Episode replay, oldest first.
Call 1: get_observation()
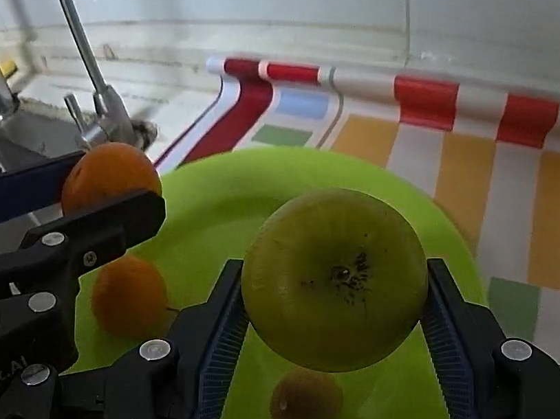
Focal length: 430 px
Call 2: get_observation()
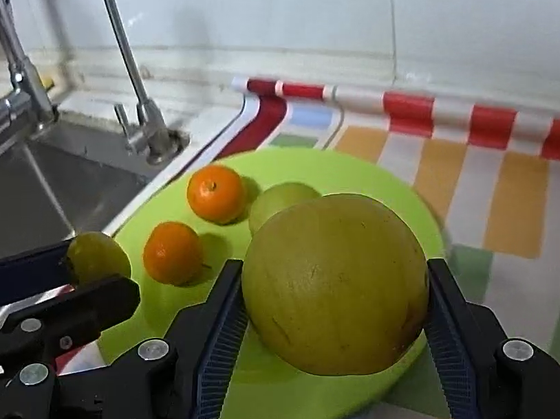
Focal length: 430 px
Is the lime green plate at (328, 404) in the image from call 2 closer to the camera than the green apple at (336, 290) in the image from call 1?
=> no
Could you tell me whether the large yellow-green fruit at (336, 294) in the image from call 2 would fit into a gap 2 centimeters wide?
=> no
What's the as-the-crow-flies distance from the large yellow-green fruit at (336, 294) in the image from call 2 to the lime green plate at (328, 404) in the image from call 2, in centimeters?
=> 11.5
